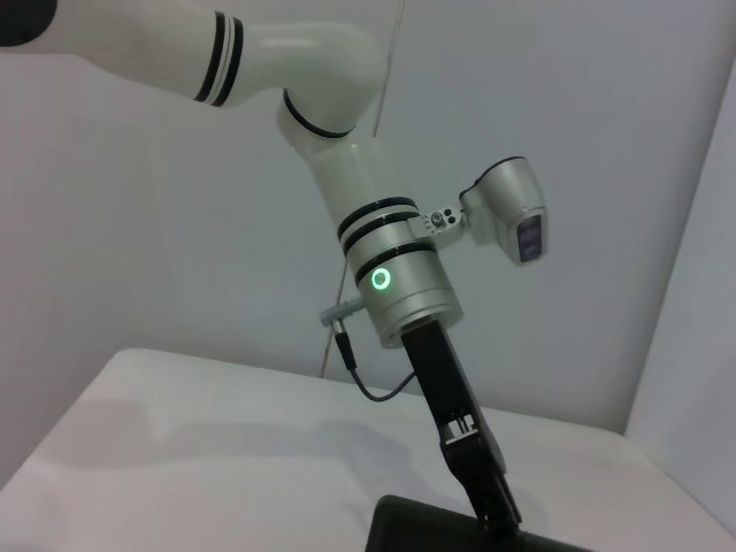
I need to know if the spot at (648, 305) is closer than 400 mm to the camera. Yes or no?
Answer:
no
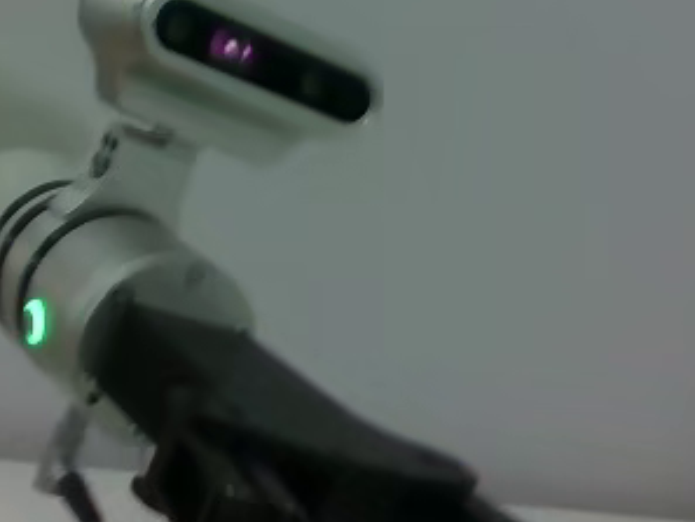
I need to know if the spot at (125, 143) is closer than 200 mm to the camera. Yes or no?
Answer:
no
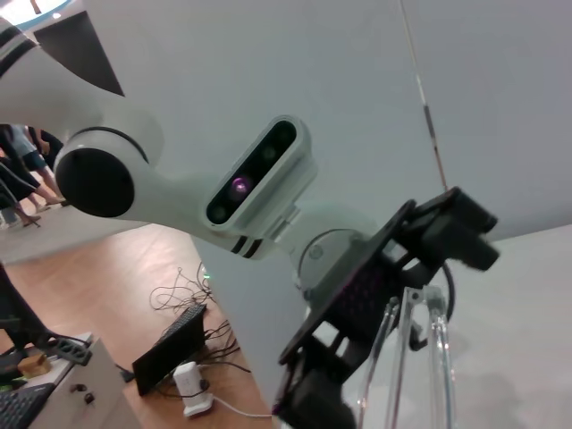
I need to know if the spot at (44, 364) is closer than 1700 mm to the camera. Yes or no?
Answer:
yes
